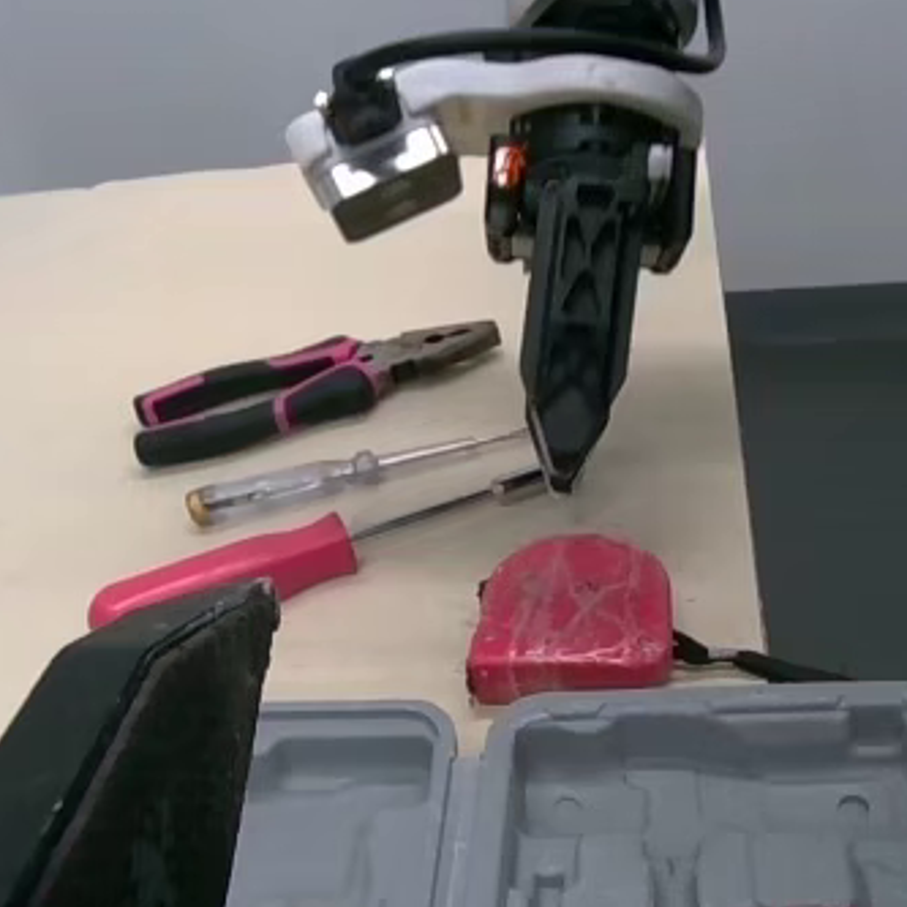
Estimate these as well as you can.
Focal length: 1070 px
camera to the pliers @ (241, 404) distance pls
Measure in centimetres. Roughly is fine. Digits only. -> 45
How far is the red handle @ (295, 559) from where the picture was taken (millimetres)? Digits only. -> 355
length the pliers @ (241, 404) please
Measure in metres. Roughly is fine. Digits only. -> 0.15
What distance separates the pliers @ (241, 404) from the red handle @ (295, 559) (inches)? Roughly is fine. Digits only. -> 5
